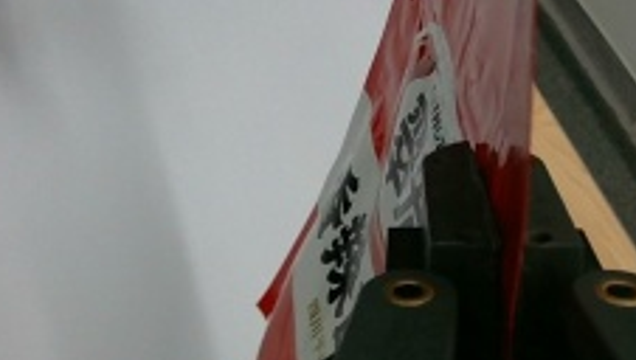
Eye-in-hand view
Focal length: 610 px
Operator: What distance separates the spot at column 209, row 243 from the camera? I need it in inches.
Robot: approximately 15.9 inches
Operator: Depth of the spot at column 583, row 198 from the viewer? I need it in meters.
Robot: approximately 0.521 meters
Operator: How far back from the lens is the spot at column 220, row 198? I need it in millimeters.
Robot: approximately 423 millimeters
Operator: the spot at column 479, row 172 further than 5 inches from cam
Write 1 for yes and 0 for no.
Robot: 0
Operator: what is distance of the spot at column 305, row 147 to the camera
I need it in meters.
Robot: approximately 0.461 meters
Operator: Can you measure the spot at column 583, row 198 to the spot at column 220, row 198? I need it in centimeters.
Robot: approximately 31.6 centimeters
